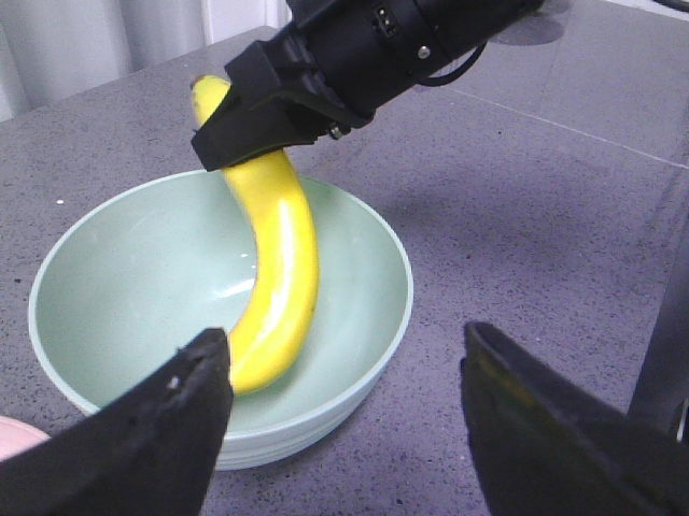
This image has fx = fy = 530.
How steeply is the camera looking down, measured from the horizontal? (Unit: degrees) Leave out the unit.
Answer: 43
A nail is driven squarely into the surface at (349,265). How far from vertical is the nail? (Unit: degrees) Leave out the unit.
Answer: 67
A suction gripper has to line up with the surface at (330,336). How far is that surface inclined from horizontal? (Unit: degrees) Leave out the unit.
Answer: 42
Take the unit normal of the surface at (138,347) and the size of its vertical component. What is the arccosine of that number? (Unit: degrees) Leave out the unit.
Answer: 42
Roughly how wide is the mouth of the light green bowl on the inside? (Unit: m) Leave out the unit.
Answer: 0.18
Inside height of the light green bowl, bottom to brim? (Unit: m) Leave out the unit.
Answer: 0.09
